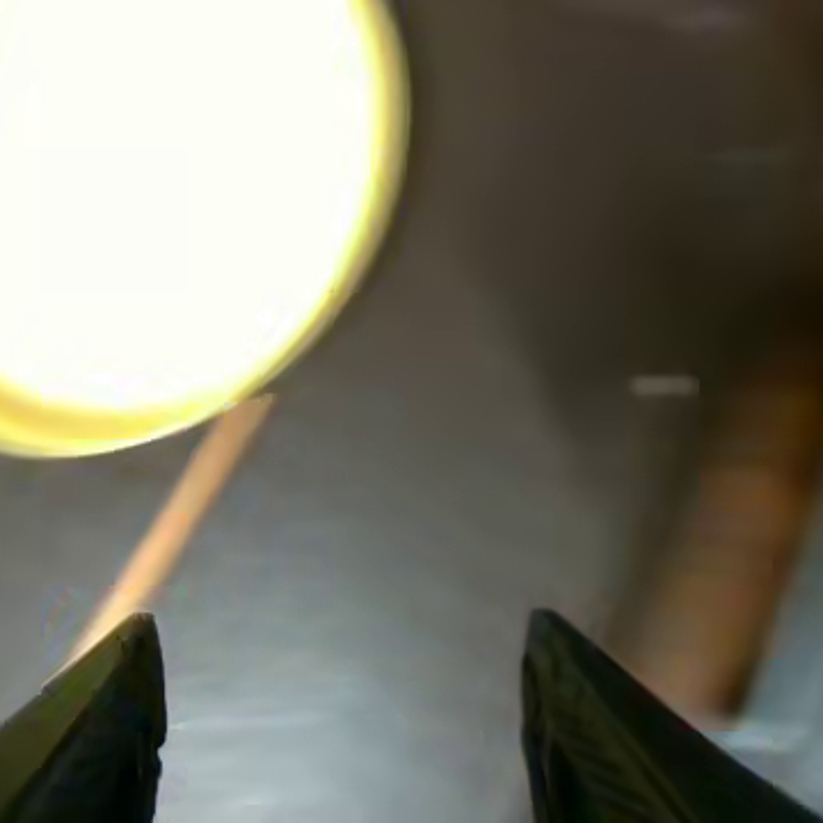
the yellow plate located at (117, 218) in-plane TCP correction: left by 0.069m, then up by 0.028m
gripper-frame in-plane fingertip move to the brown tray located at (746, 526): right by 0.111m, then down by 0.039m
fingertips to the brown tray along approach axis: 0.094m
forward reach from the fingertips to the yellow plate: 0.171m
